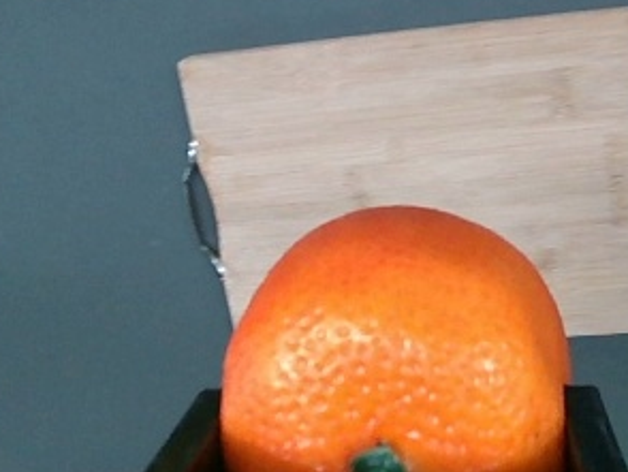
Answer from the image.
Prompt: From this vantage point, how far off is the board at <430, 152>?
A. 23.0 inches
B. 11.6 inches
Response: A

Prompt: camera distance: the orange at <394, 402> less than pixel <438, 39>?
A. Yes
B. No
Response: A

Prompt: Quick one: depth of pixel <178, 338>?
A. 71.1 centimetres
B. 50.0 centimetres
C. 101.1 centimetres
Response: A

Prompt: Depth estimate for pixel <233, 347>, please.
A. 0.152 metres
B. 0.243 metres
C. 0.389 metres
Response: A

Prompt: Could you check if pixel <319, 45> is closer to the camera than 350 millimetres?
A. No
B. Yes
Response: A

